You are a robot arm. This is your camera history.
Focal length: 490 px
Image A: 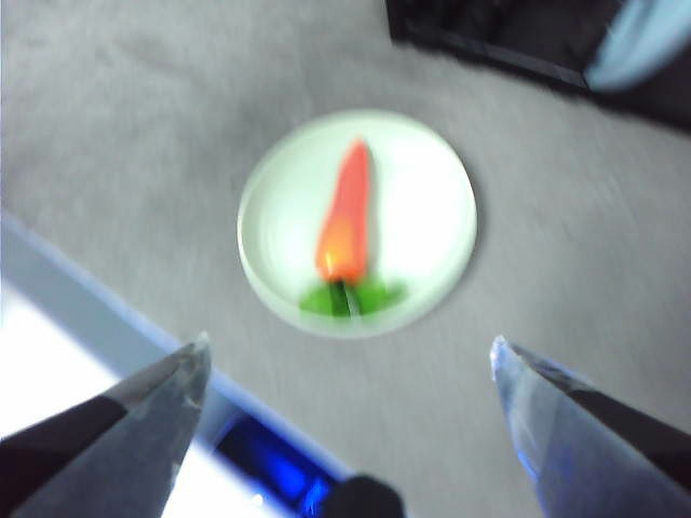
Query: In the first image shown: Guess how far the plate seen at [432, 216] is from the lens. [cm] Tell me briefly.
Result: The plate seen at [432, 216] sits about 41.0 centimetres away.
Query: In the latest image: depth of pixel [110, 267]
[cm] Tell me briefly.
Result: 44.7 centimetres or so.
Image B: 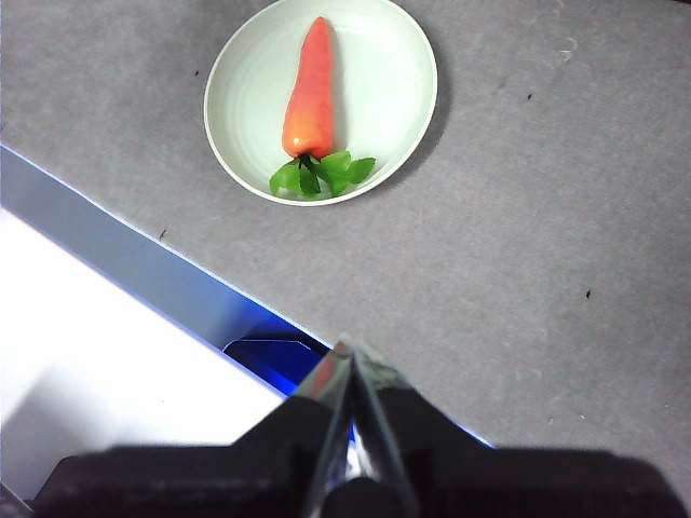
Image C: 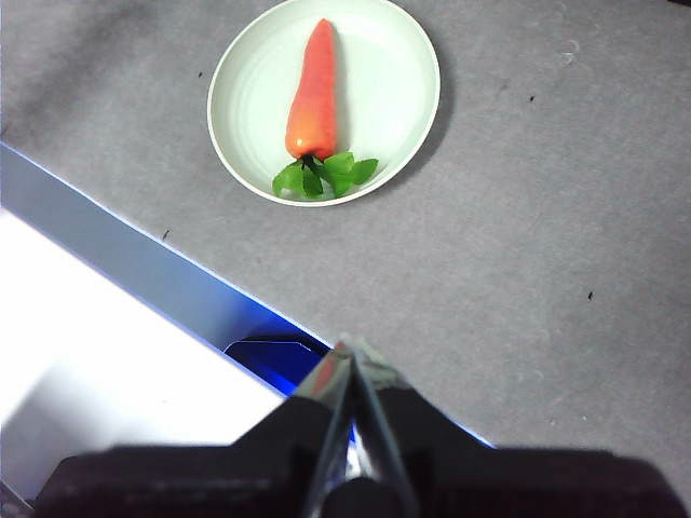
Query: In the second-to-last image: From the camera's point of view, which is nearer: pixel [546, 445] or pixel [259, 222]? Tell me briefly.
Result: Should be pixel [546, 445].
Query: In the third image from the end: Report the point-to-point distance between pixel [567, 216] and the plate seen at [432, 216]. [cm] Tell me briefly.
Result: That's roughly 10.6 centimetres.
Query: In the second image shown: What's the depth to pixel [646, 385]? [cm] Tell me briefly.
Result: I'd estimate 33.0 centimetres.
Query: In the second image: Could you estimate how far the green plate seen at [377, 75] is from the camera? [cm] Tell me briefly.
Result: That's 42.2 centimetres.
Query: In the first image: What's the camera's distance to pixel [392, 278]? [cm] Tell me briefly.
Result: It's roughly 39.7 centimetres from the lens.
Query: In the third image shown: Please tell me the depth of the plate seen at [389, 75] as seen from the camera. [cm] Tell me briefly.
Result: 42.3 centimetres from the camera.
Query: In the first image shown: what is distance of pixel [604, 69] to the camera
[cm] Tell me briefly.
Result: I'd say 38.4 centimetres.
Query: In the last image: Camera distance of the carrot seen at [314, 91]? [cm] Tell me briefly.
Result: About 39.9 centimetres from the camera.
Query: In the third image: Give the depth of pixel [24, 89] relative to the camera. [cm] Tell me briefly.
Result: Roughly 49.0 centimetres.
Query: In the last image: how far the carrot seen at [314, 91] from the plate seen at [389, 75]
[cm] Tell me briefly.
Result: Approximately 7.0 centimetres.
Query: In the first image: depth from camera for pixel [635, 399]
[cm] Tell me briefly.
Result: Close to 33.7 centimetres.
